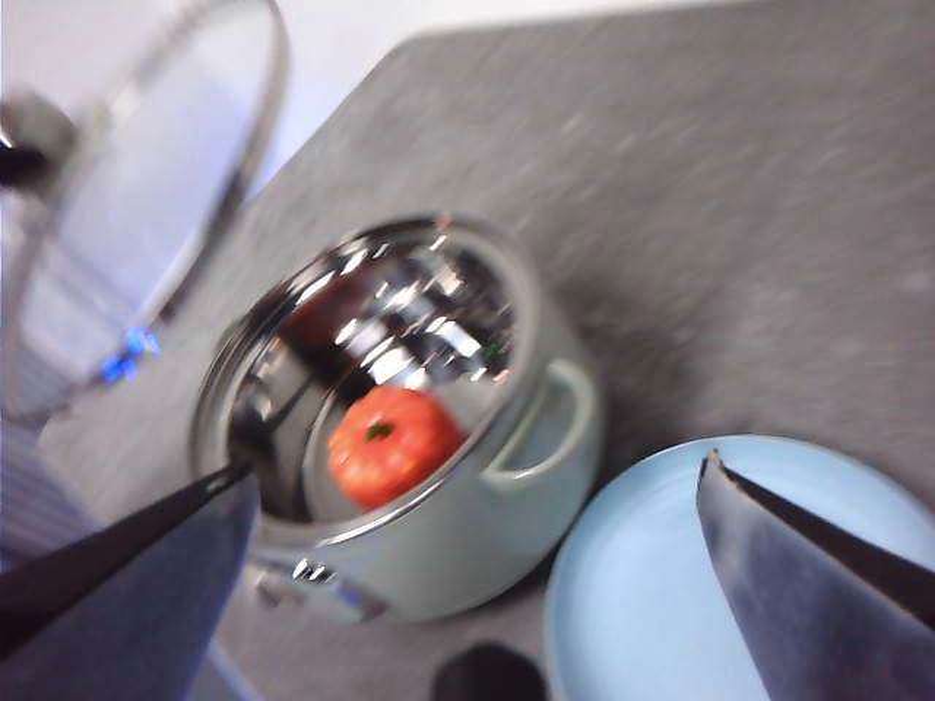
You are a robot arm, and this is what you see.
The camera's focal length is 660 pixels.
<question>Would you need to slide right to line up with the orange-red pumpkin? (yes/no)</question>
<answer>No.</answer>
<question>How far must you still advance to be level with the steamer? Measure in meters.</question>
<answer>The steamer: 0.154 meters.</answer>
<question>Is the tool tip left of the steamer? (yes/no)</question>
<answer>No.</answer>
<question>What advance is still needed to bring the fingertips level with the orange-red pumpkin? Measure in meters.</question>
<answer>The orange-red pumpkin: 0.222 meters.</answer>
